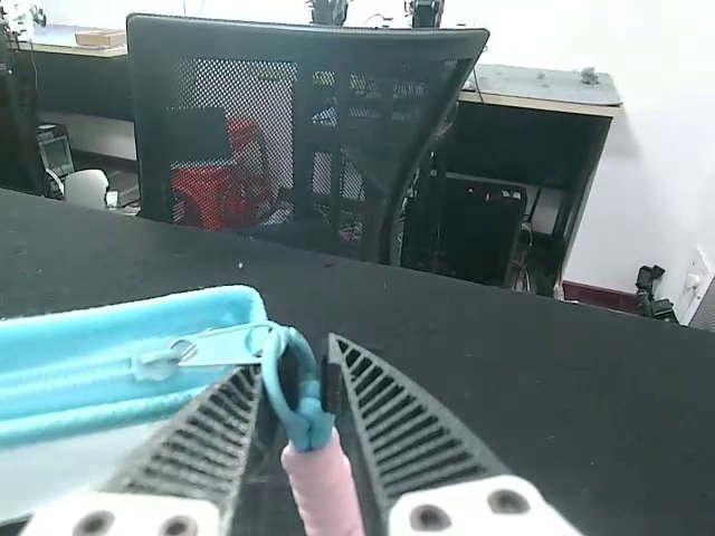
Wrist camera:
I'd like the distance from the camera to the spot at pixel column 649, row 391.

32.9cm

I'd like the distance from the camera to the spot at pixel column 705, row 405.

32.0cm

I'd like the distance from the camera to the spot at pixel column 102, row 93.

209.3cm

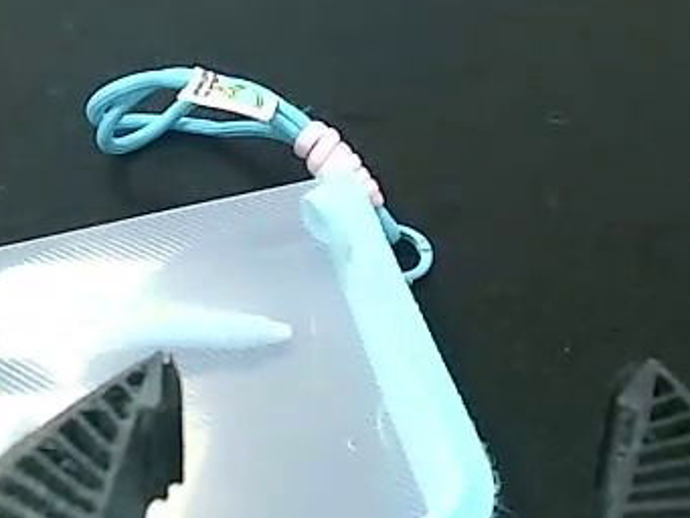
I'd like the distance from the camera to the spot at pixel column 399, row 75.

36.7cm

I'd like the distance from the camera to the spot at pixel column 209, row 49.

37.3cm

I'd like the distance from the camera to the spot at pixel column 69, row 191.

32.4cm

